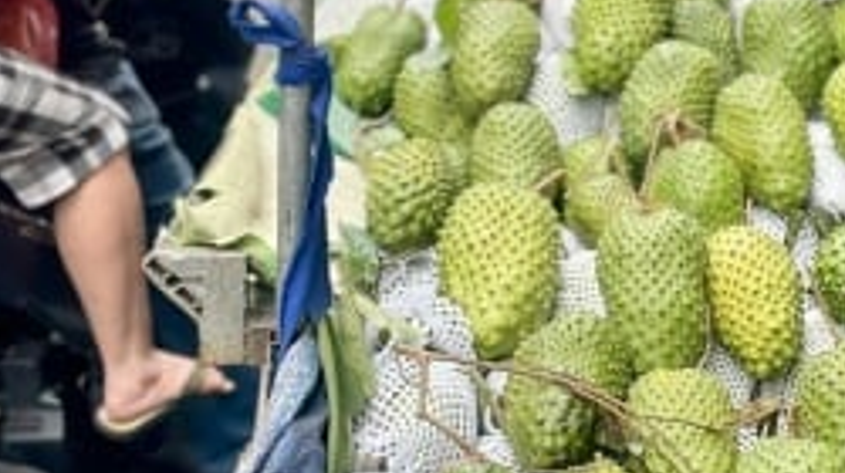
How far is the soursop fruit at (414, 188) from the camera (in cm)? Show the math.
Edges: (407, 136), (407, 252)
Real size ≈ 18.3 cm
Apparent size = 252 - 136 = 116 px
Focal length ≈ 1770 px
Distance from the camera = focal length * real size / apparent size = 1770 * 18.3 / 116 = 279.2 cm
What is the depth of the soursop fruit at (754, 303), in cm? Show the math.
Edges: (747, 224), (765, 382)
Real size ≈ 22.5 cm
Apparent size = sqrt((765 - 747)^2 + (382 - 224)^2) = 159 px
Distance from the camera = focal length * real size / apparent size = 1770 * 22.5 / 159 = 250.5 cm
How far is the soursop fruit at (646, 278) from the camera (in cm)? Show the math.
Edges: (630, 204), (644, 373)
Real size ≈ 24.0 cm
Apparent size = sqrt((644 - 630)^2 + (373 - 204)^2) = 170 px
Distance from the camera = focal length * real size / apparent size = 1770 * 24.0 / 170 = 249.9 cm
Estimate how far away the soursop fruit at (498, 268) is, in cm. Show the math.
Edges: (496, 179), (496, 359)
Real size ≈ 26.5 cm
Apparent size = 359 - 179 = 180 px
Distance from the camera = focal length * real size / apparent size = 1770 * 26.5 / 180 = 260.6 cm
